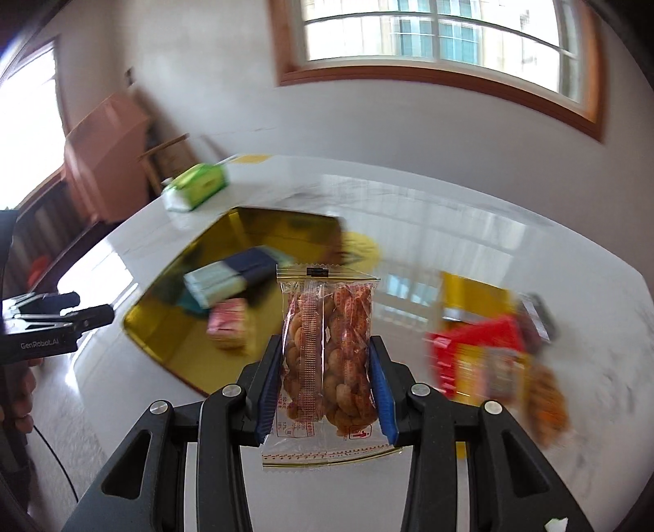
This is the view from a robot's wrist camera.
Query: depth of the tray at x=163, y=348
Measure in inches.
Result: 9.3
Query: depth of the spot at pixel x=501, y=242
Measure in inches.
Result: 12.6
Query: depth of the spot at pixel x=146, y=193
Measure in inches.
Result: 66.0
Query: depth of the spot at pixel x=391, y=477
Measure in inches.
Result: 5.5
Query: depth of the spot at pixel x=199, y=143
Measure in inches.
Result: 58.6
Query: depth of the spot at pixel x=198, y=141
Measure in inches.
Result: 58.3
